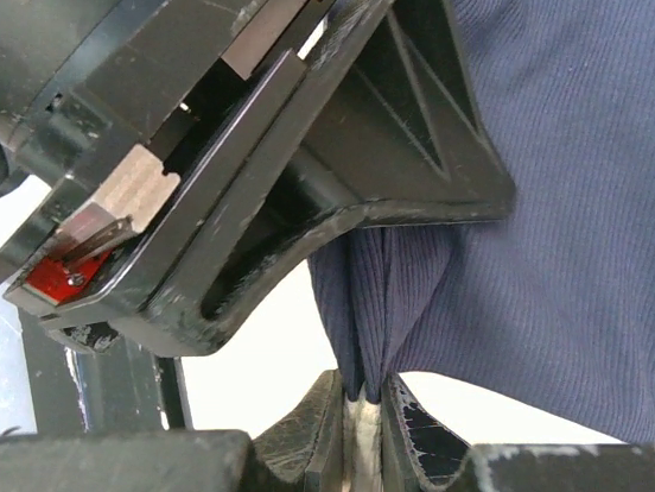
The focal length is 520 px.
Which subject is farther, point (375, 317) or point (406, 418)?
point (375, 317)

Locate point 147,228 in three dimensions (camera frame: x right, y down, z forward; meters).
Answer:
(-0.026, -0.002, 0.077)

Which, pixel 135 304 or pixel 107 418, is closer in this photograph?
pixel 135 304

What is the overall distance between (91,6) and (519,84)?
0.135 m

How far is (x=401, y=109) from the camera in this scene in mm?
127

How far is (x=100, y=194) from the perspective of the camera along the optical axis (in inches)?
2.64

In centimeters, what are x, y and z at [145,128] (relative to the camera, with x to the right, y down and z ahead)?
(-2.5, -1.6, 7.5)

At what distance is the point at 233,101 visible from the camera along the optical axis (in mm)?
102

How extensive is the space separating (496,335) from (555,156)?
0.064 meters

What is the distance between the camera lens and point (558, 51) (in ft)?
0.543

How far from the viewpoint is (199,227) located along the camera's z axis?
0.080 meters

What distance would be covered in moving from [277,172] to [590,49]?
0.130 m

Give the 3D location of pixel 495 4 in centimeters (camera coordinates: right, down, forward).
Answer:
(5.7, -8.1, 17.0)

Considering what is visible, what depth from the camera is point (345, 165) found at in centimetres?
11.5

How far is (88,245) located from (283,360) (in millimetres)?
171

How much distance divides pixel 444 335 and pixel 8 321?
0.990 feet

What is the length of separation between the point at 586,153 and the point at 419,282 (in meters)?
0.070

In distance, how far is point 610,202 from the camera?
0.161 metres

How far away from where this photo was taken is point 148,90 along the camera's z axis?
0.076 meters

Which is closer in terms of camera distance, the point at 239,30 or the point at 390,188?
the point at 239,30

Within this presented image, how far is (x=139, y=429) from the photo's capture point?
0.955 feet

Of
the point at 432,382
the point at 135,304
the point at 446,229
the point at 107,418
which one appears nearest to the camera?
the point at 135,304

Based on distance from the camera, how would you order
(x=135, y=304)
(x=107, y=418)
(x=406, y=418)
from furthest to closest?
1. (x=107, y=418)
2. (x=406, y=418)
3. (x=135, y=304)
